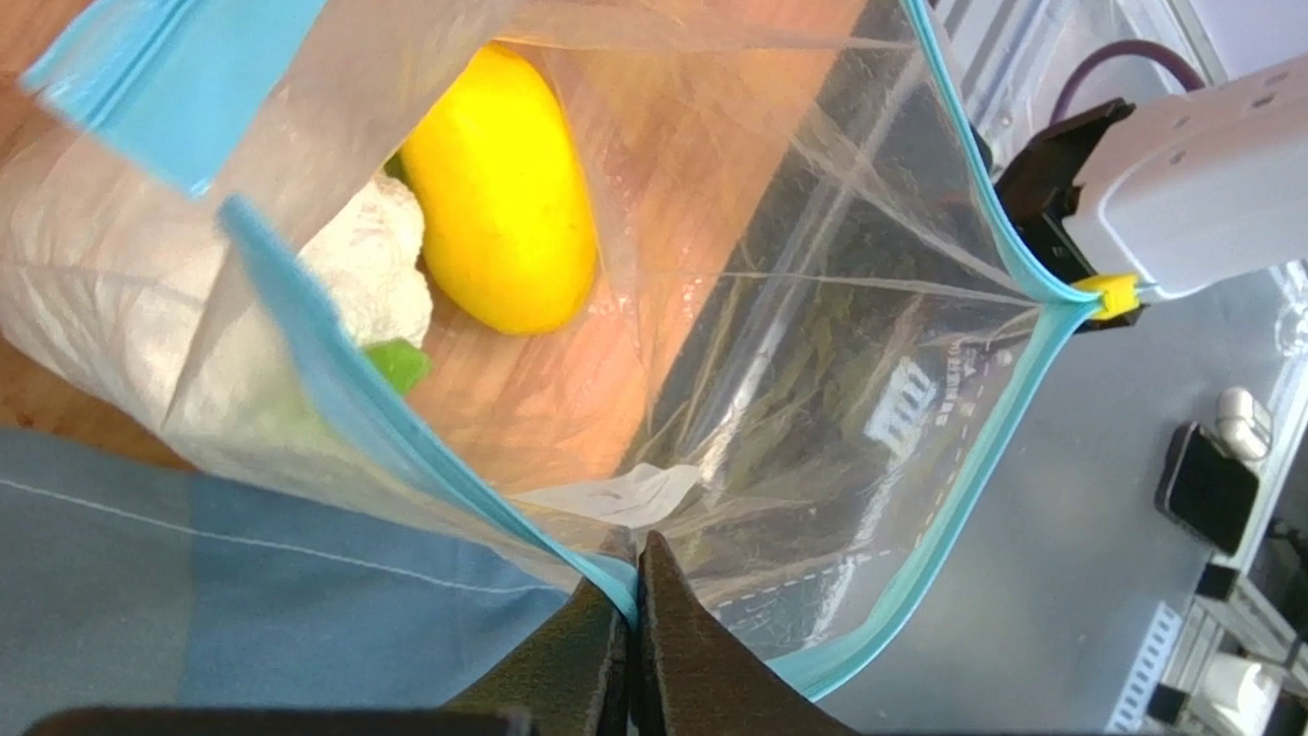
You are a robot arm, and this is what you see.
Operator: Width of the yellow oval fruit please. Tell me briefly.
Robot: Roughly 0.056m.
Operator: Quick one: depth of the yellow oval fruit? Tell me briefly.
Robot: It's roughly 0.286m from the lens.
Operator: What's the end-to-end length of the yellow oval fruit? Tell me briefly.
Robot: Maybe 0.092m.
